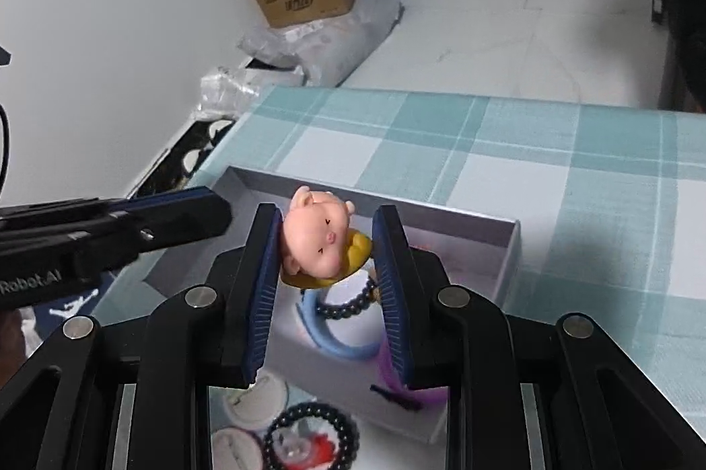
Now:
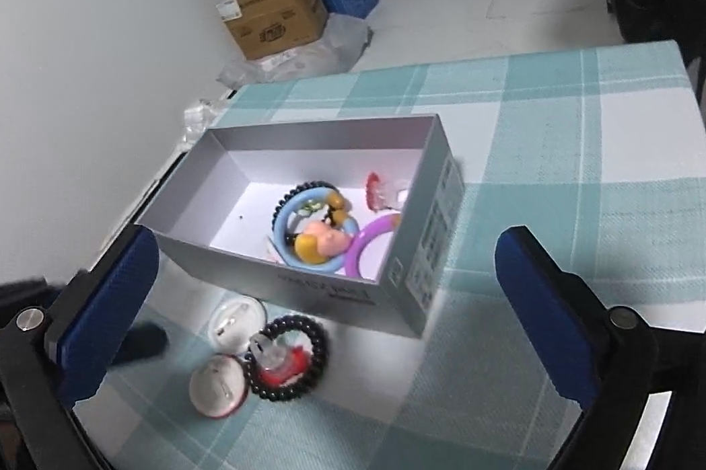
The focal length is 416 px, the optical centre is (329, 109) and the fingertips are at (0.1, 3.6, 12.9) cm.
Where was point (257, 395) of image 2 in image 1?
out of view
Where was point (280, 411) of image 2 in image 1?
out of view
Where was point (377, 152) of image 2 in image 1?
[440, 236]
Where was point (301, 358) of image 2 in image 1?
[325, 451]
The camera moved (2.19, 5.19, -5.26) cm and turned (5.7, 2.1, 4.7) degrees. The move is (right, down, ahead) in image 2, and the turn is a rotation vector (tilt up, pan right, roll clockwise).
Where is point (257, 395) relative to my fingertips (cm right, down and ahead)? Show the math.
Match in image 1: out of view, so can't triangulate
Depth by eye ~ 18.2 cm
Right of the camera ~ -3.8 cm
Down from the camera ~ 15.3 cm
Offset = (right, down, depth) - fingertips = (-3.8, 15.3, 18.2) - (0.1, 3.6, 12.9) = (-3.9, 11.7, 5.3) cm
Would closing now pinch that exact spot? no
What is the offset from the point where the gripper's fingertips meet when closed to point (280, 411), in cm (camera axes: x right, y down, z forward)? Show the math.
Match in image 1: out of view, so can't triangulate
Depth by eye ~ 17.0 cm
Right of the camera ~ -2.5 cm
Down from the camera ~ 15.4 cm
Offset = (right, down, depth) - fingertips = (-2.5, 15.4, 17.0) - (0.1, 3.6, 12.9) = (-2.6, 11.8, 4.1) cm
Would closing now pinch that exact spot? no
